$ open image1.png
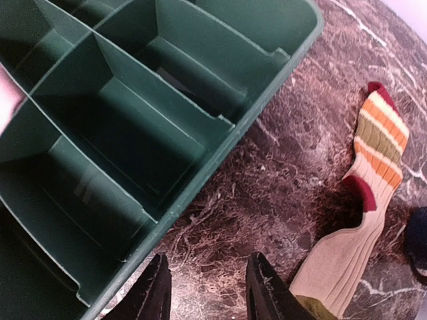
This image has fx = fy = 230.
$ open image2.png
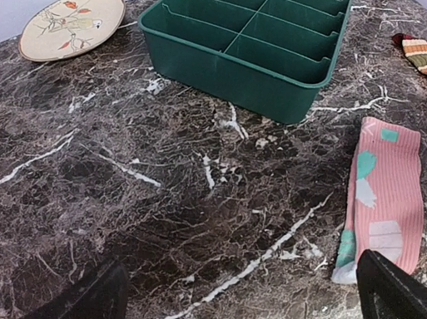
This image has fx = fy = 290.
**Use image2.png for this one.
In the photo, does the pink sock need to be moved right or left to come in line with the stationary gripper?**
left

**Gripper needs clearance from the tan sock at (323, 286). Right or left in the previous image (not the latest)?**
left

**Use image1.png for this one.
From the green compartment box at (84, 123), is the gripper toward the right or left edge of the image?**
right

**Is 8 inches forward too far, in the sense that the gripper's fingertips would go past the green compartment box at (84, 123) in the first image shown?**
yep

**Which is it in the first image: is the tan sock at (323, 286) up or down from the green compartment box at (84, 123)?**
down

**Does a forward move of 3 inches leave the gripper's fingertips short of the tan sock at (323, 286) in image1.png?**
nope

